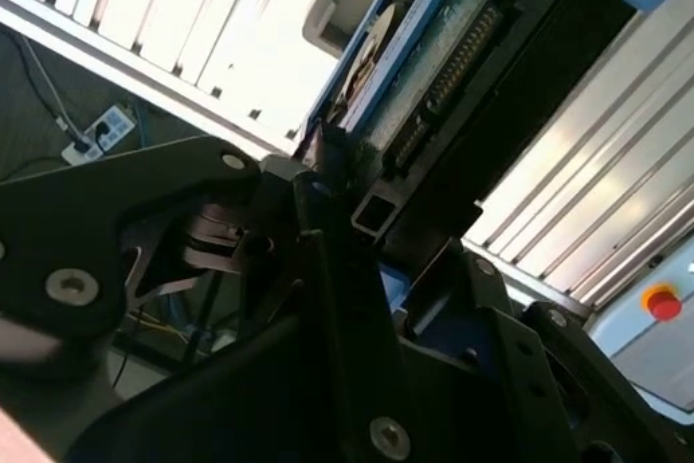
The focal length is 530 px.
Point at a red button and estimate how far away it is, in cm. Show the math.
Location: (662, 302)
Opposite edges: (652, 294), (674, 317)
Size in the image = sqrt((674 - 652)**2 + (317 - 294)**2) = 32 px
Real size ~ 3.1 cm
Depth = focal length * real size / size in the image = 530 * 3.1 / 32 = 51.3 cm
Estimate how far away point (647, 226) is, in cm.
55.3
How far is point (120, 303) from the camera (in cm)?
7.2
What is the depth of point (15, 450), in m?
0.063
